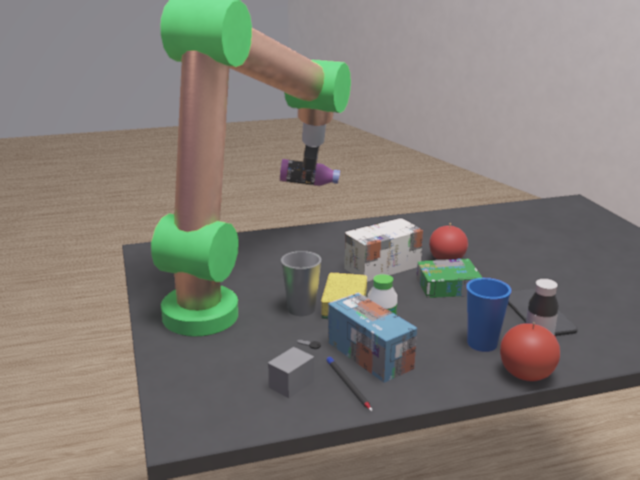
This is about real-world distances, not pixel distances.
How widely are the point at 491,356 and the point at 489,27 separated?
3408 mm

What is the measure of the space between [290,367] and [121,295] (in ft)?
7.052

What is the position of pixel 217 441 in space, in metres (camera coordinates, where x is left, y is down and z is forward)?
(0.132, 0.260, 0.923)

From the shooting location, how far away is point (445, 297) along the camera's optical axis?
1.279 meters

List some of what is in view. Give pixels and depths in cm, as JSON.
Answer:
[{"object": "box", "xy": [372, 336], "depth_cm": 103.5}]

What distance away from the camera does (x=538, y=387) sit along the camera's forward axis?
103.3 cm

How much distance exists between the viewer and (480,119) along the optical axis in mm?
4349

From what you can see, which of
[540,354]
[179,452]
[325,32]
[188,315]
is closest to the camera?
[179,452]

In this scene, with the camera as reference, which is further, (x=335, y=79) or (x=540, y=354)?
(x=335, y=79)

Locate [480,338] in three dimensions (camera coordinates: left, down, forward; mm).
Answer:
(-248, 152, 1107)

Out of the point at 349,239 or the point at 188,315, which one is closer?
the point at 188,315

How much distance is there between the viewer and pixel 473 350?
3.679 feet

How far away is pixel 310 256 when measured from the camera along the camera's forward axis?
48.20 inches

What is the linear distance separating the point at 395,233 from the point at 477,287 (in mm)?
259

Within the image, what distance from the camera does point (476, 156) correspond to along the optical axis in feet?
14.589

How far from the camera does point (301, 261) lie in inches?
48.48

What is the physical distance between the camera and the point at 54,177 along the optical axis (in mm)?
4368

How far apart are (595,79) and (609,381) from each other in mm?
2919
